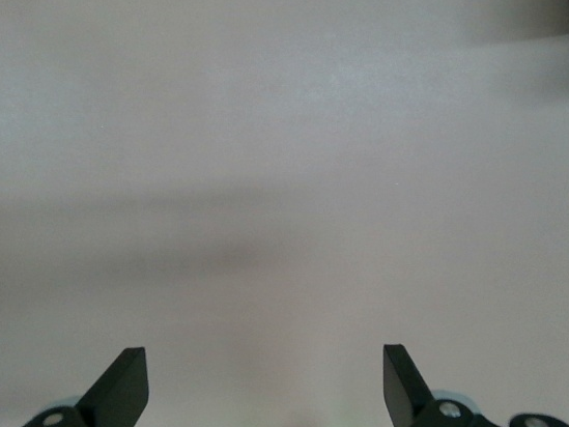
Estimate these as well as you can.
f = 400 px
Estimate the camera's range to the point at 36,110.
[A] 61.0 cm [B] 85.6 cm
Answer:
[A]
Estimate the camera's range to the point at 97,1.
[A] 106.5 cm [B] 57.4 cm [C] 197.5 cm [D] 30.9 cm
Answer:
[B]
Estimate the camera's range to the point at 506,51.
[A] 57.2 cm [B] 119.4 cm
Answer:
[A]
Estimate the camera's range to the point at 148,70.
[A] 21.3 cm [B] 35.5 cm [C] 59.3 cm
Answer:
[C]
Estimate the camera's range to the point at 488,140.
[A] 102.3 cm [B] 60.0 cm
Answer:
[B]
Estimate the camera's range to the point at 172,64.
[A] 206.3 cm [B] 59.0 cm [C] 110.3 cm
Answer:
[B]
